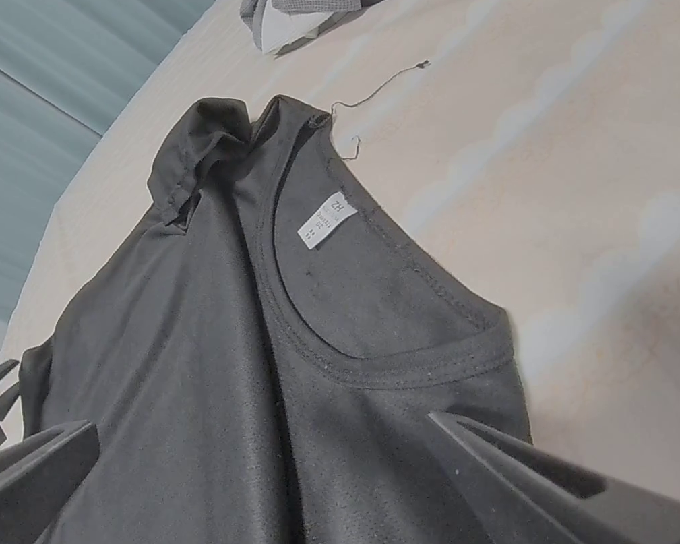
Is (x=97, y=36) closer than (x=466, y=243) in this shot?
No

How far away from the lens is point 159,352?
8.45 inches

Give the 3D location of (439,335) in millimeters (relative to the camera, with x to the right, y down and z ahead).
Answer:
(36, 23, 127)

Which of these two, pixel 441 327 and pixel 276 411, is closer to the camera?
pixel 441 327

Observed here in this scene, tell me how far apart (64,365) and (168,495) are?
0.870 feet

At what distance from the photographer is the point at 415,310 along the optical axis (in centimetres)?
13.8

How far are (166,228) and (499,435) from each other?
0.29 m

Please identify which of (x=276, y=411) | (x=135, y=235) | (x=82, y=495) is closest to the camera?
(x=276, y=411)

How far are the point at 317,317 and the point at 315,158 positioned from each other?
100mm

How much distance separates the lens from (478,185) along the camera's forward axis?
14.3cm

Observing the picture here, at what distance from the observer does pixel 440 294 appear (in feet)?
0.44

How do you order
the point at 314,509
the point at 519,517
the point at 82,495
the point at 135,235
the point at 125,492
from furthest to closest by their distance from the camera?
the point at 135,235 → the point at 82,495 → the point at 125,492 → the point at 314,509 → the point at 519,517

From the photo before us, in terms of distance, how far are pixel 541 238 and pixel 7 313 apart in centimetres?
273.2

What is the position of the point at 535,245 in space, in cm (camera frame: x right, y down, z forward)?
(7.0, -0.9, 12.1)

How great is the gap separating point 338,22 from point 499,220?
0.26m

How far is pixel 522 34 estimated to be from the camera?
0.514 ft

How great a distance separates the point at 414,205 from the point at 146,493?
0.21 metres

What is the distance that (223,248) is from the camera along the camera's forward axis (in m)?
0.21

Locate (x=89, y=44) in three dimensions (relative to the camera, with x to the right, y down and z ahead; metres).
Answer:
(-0.948, -0.921, 0.975)

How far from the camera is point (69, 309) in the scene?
0.34m

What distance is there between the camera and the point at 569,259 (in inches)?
4.42

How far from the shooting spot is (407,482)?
0.11 meters
